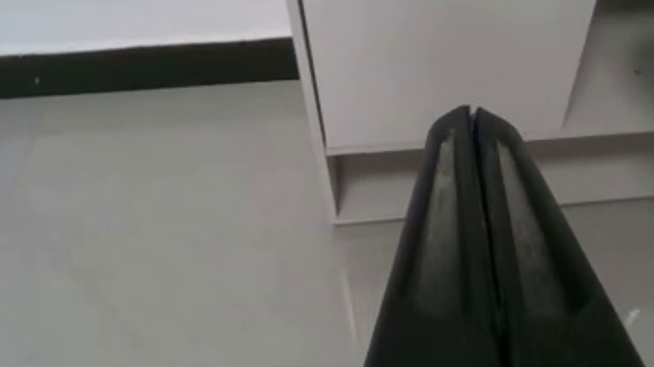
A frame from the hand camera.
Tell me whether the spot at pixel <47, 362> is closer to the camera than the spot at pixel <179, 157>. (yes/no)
yes
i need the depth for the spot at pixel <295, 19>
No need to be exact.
Its depth is about 435 mm.
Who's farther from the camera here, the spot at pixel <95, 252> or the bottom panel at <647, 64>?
The spot at pixel <95, 252> is farther.
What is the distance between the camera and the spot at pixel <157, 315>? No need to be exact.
Roughly 623 mm.
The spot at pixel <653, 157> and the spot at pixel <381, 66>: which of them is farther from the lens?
The spot at pixel <653, 157> is deeper.
